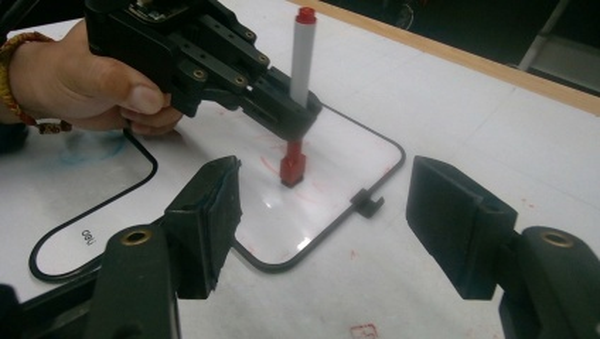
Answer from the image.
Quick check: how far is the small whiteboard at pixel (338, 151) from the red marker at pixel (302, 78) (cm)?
10.0 cm
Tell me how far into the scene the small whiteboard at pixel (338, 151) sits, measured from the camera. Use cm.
25.6 cm
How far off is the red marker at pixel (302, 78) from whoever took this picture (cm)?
16.9 cm
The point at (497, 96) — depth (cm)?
33.8 cm
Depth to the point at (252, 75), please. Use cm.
19.1 cm
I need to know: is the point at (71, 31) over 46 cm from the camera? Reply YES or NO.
NO
